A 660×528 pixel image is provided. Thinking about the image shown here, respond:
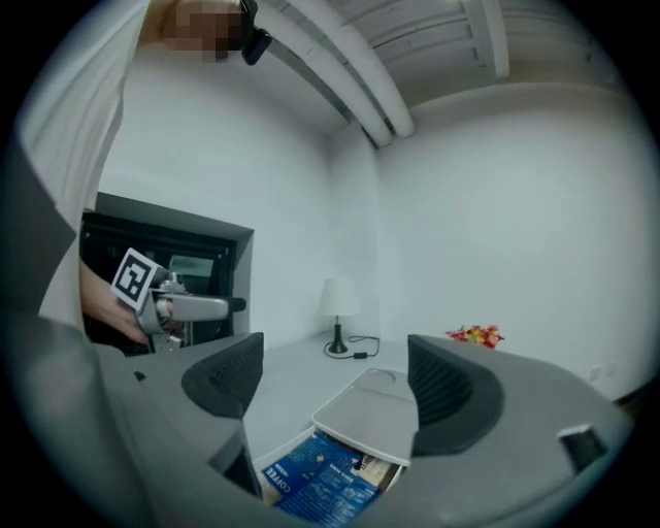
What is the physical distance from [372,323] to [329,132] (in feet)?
5.78

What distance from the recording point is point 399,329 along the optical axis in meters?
0.96

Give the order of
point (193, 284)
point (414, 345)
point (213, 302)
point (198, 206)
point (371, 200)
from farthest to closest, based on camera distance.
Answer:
point (371, 200)
point (193, 284)
point (198, 206)
point (213, 302)
point (414, 345)

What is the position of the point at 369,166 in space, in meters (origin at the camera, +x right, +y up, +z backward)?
(0.300, 0.725, -1.057)

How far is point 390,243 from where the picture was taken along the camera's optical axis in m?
1.10

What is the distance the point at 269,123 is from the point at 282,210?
705 mm

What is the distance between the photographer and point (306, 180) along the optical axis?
1.08 m

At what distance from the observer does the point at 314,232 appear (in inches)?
42.21

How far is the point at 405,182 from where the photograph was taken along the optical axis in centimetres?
106.1

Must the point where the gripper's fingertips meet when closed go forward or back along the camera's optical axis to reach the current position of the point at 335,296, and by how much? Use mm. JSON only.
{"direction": "forward", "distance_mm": 587}

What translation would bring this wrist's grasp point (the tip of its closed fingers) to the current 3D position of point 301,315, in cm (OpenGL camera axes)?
(-16.8, -27.3, -79.9)

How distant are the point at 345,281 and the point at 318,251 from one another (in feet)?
1.42

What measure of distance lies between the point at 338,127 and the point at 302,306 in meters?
1.67

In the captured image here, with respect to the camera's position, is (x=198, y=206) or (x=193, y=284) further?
(x=193, y=284)

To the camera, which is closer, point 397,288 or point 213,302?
point 213,302

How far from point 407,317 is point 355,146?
1429mm

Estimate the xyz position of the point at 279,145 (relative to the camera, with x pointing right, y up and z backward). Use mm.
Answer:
(-353, 810, -911)

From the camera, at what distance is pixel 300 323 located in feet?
2.92

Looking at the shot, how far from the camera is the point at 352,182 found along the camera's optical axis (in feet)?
3.77

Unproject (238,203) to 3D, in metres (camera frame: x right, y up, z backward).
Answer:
(-0.457, 0.289, -0.682)

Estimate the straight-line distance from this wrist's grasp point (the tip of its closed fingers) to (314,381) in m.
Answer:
0.49

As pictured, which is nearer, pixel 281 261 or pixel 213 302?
pixel 213 302

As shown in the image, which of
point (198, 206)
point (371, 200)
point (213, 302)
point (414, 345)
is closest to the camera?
point (414, 345)

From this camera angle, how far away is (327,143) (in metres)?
1.37

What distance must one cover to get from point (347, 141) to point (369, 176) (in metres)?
0.54

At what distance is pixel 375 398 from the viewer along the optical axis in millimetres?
257

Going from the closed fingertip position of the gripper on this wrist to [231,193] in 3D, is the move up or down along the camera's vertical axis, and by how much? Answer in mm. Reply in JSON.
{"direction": "up", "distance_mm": 390}
